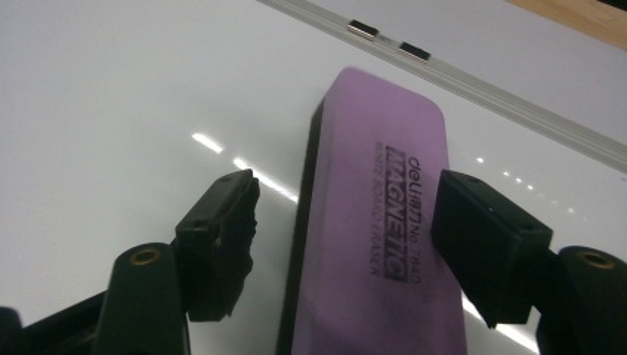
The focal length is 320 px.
what is distance of the point at <212, 290> to the camera
Answer in m. Roughly is fine. Digits only.
Answer: 0.06
what is distance of the purple magnetic eraser seen at <370, 222> to the camera
Answer in m. Roughly is fine. Digits only.
Answer: 0.09
what is distance of the point at <374, 175> to the camera
Answer in m. Roughly is fine. Digits only.
Answer: 0.09
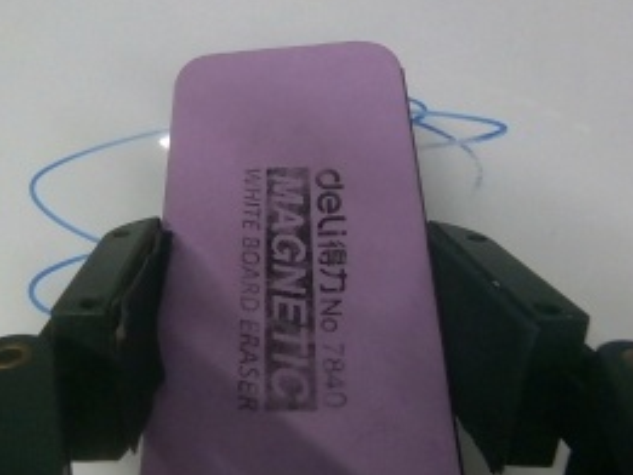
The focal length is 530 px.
what is distance of the purple whiteboard eraser seen at <297, 282> to the camera
Answer in m. Roughly is fine. Digits only.
Answer: 0.08
what is distance of the blue scribble seen at <32, 190> to the camera
Answer in m. Roughly is fine. Digits only.
Answer: 0.14
what is distance of the point at <76, 258> to the camera
Answer in m. Roughly is fine. Digits only.
Answer: 0.13
